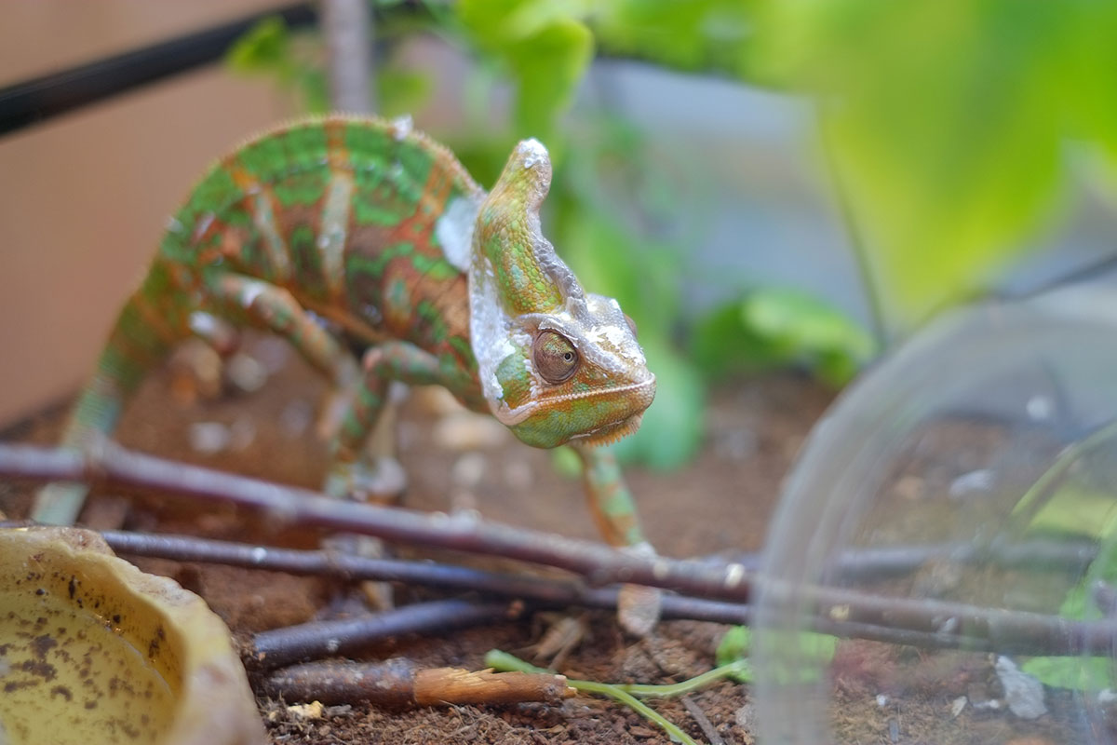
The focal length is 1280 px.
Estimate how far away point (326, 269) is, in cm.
43.6
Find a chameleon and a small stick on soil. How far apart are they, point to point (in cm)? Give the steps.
Chameleon: at (384, 298), depth ≈ 43.0 cm
Small stick on soil: at (411, 684), depth ≈ 35.5 cm
Difference in the image plane ≈ 11.2 cm
Depth difference = 43.0 - 35.5 = 7.5 cm
Straight-line distance = √(difference in the image plane² + depth difference²) = √(11.2² + 7.5²) = 13.5 cm
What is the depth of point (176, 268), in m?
0.463
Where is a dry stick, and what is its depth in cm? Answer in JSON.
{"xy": [490, 584], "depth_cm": 39.6}
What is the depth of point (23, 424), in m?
0.573
